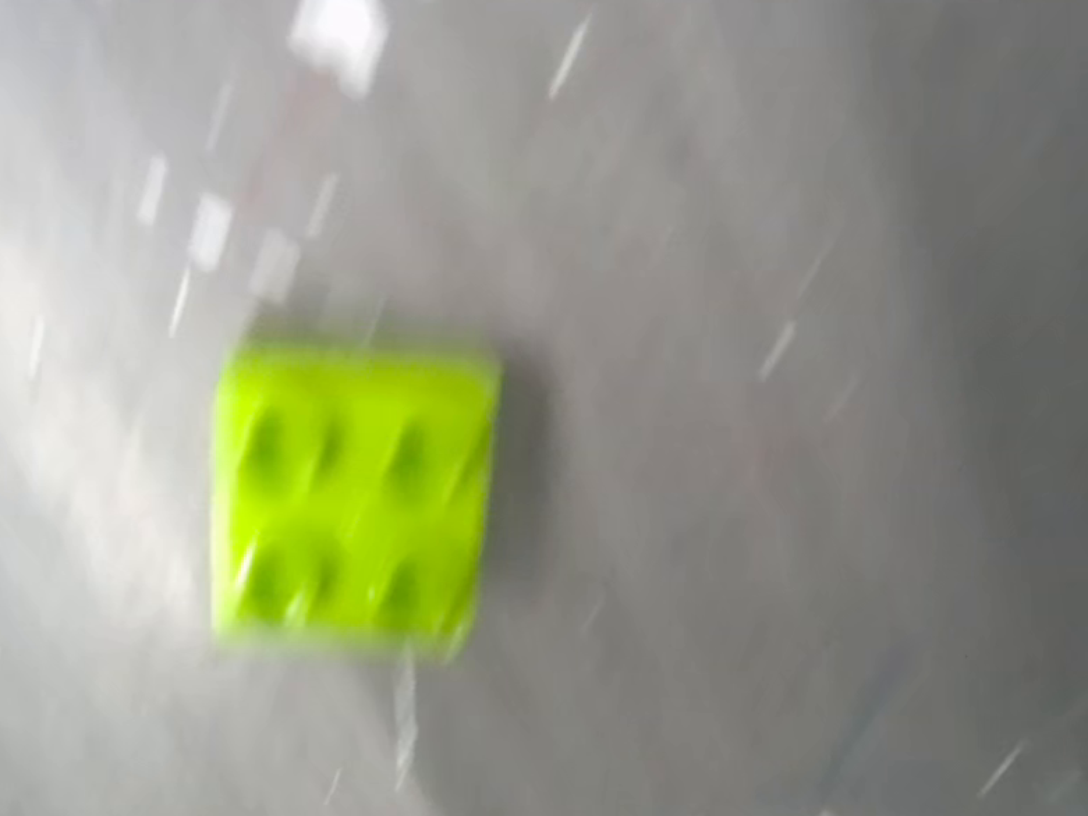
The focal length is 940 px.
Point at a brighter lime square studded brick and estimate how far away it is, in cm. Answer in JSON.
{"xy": [351, 432], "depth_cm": 11.0}
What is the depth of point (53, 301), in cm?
12.3
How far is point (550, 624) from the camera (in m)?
0.140
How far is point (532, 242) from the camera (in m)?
0.122
